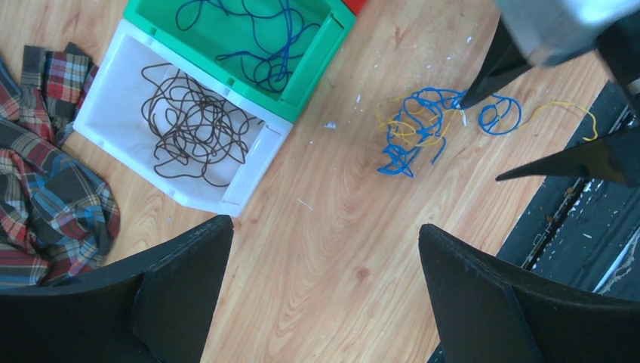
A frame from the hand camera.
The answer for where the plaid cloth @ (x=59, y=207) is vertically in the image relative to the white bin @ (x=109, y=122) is down.
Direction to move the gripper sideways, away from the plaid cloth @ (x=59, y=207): right.
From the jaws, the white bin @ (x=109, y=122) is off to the left as seen in the photo.
